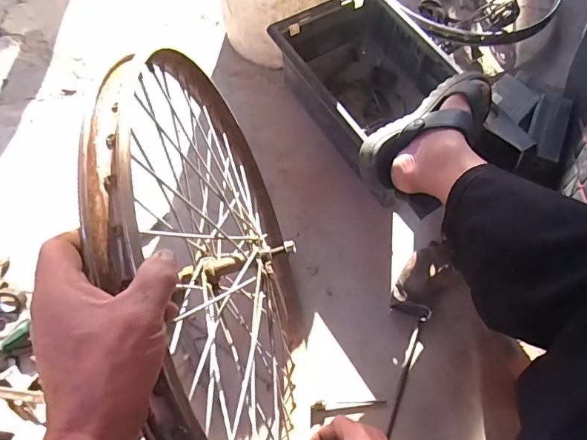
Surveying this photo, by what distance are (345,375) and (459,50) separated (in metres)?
0.798

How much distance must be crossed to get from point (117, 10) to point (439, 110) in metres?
0.867

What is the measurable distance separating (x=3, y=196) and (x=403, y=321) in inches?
31.64

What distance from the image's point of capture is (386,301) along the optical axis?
0.786 m

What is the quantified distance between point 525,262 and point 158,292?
370 millimetres

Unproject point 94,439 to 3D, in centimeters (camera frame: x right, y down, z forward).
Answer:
(-10.5, 11.7, 25.9)

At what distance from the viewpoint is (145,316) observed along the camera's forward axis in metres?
0.279

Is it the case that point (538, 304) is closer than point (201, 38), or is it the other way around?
point (538, 304)

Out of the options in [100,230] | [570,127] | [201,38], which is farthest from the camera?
[201,38]

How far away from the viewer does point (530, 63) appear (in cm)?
106.4

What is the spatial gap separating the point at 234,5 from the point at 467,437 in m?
0.907

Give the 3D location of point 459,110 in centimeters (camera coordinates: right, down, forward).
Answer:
(25.9, -16.9, 67.0)

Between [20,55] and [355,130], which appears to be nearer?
[355,130]

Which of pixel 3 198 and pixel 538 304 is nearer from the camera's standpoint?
pixel 538 304

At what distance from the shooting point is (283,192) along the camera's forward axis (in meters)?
0.907

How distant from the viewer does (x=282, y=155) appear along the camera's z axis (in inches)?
37.50

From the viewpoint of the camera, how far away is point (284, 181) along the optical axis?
3.018 feet

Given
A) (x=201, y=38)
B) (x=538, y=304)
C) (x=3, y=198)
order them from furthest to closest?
(x=201, y=38), (x=3, y=198), (x=538, y=304)

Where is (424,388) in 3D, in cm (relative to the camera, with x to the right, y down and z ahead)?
(21.7, 27.7, 72.8)

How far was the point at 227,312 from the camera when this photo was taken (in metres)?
0.590

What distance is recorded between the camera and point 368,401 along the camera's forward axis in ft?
2.365

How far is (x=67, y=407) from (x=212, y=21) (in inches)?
40.90

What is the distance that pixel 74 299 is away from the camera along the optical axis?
0.935ft
